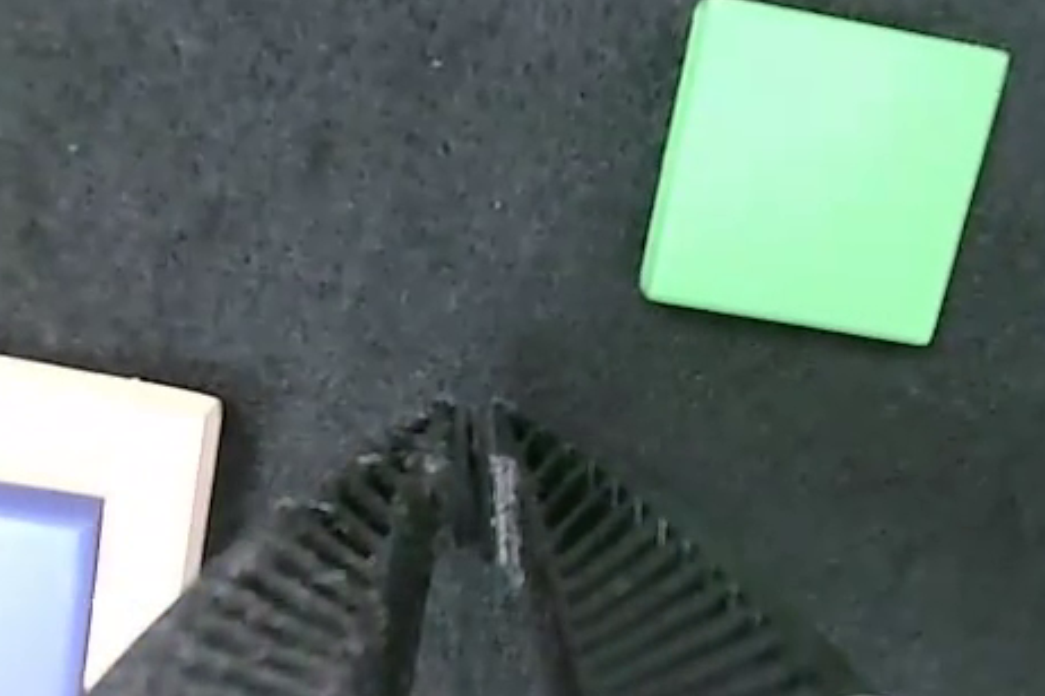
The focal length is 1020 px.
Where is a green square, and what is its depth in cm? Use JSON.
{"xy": [828, 172], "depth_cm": 12.0}
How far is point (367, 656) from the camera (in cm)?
8.8
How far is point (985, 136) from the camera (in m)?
0.121
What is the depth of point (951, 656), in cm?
14.4
